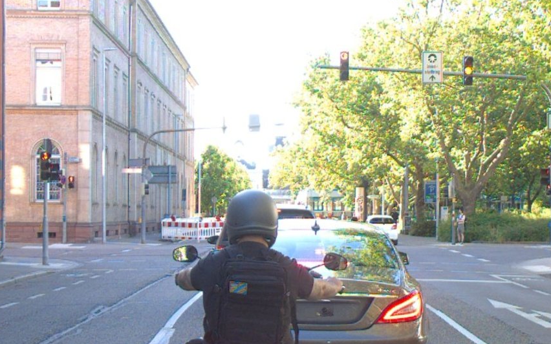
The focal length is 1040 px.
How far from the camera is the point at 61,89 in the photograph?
49.0 meters

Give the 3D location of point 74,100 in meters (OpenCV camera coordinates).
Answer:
(-9.25, -3.14, 48.62)

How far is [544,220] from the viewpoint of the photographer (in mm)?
52132

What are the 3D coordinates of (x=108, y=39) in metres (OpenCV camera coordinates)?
(-8.45, -6.42, 53.56)

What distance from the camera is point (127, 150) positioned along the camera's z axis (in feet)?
197

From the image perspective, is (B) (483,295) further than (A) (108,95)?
No

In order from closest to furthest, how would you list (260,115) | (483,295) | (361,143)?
(483,295), (260,115), (361,143)

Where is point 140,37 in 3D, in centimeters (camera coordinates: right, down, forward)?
(-815, -775, 6385)

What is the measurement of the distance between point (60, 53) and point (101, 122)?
4.20 metres

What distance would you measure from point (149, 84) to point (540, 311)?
5365cm

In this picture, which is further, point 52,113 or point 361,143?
point 361,143

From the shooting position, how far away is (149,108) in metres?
67.6

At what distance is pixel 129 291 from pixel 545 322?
29.5 ft

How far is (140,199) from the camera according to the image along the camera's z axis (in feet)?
208

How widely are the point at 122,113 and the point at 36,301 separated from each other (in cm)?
4033

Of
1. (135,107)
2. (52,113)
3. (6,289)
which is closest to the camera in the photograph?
(6,289)

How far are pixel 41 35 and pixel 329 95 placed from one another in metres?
30.1

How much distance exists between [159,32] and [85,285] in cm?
5085

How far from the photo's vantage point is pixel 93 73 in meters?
49.3

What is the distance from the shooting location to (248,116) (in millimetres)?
52042

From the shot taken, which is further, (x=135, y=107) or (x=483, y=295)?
(x=135, y=107)

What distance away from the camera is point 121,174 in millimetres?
57512

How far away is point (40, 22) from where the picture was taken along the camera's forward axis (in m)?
48.7
